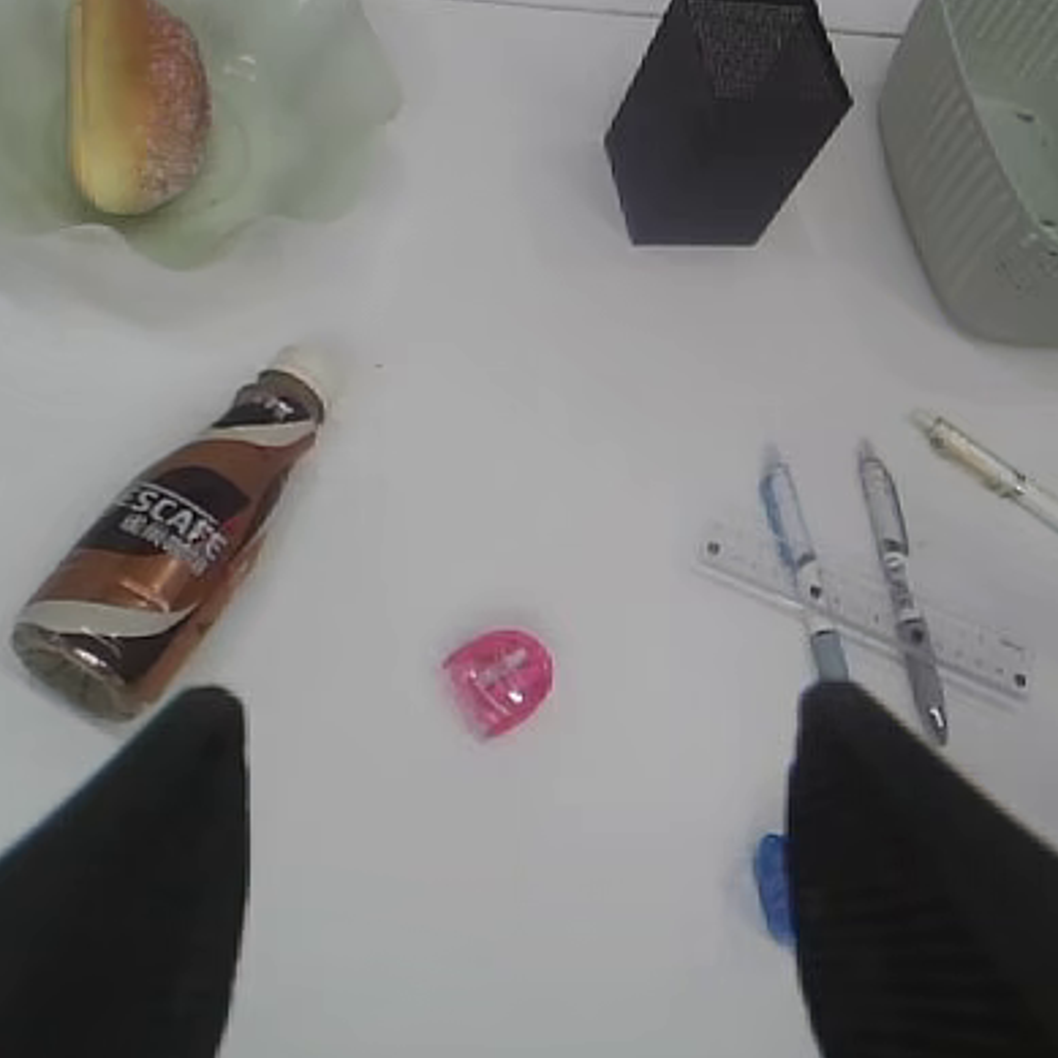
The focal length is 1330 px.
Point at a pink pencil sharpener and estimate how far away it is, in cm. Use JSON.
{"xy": [496, 678], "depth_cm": 53.0}
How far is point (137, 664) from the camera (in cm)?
46.5
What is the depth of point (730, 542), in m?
0.61
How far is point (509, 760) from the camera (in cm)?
53.3
